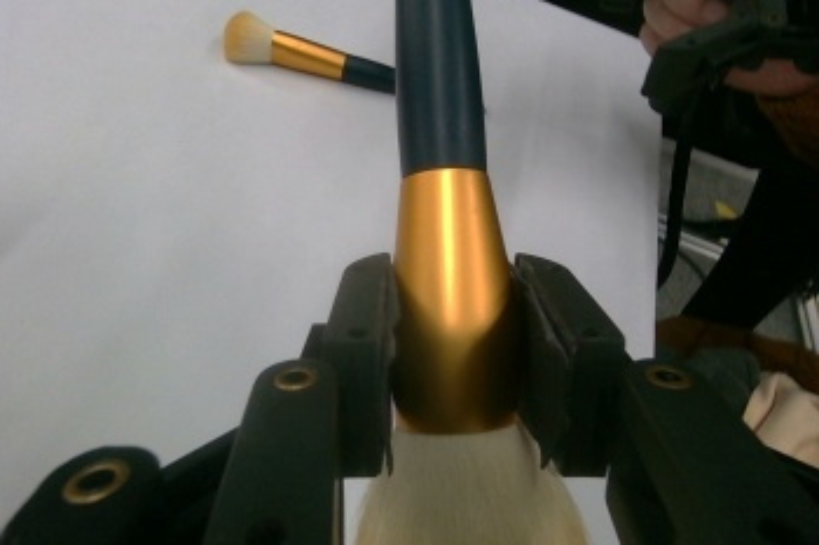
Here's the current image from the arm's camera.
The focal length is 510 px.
Can you estimate how wide the gold ferrule at (455, 377) actually is? In centimeters, please.
Answer:
1.8
how long is the thing, the gold ferrule at (455, 377)
In centimeters, please.
Answer:
4.2
Which of the brush at (253, 43) and the gold ferrule at (455, 377) is at the greater distance from the camera?
Answer:
brush
